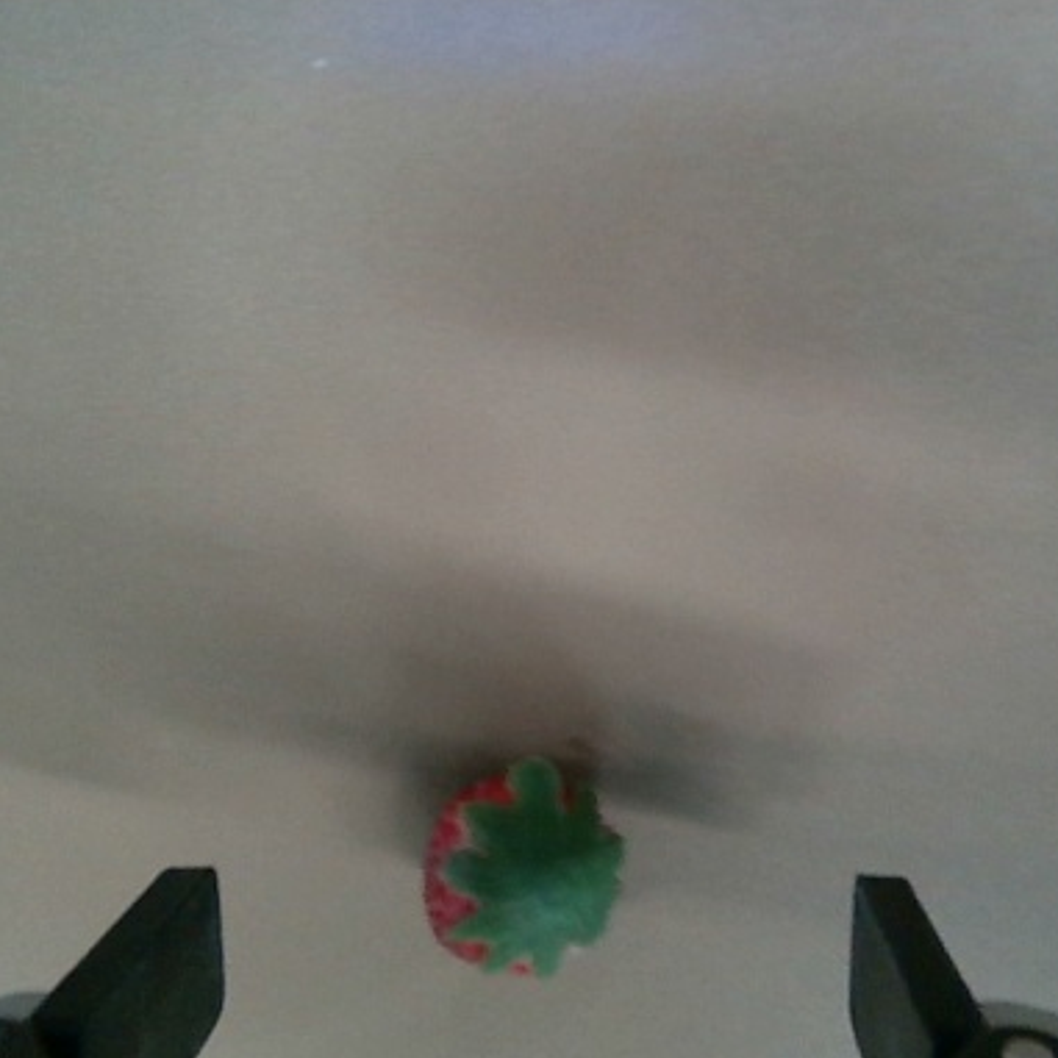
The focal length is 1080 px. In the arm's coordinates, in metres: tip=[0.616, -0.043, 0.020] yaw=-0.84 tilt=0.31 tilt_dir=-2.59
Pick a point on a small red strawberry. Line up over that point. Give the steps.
Small red strawberry: at (520, 856)
Where the gripper would land: (547, 898)
Offset right in the image ≈ -0.004 m
Offset up in the image ≈ 0.008 m
Image right, in the arm's axes = (cos(yaw), sin(yaw)) = (cos(-0.84), sin(-0.84)) = (0.667, -0.745)
Image up, in the arm's axes = (-sin(yaw), cos(yaw)) = (0.745, 0.667)
Move = offset right * image right + offset up * image up = -0.004 * (0.667, -0.745) + 0.008 * (0.745, 0.667) = (0.003, 0.008) m
Goal = tip + move = (0.616, -0.043) + (0.003, 0.008) = (0.619, -0.035) m
Length of the move = sqrt(0.003^2 + 0.008^2) = 0.009 m
Lined up to begin with (within 0.02 m)? 0.009 < 0.02, so yes
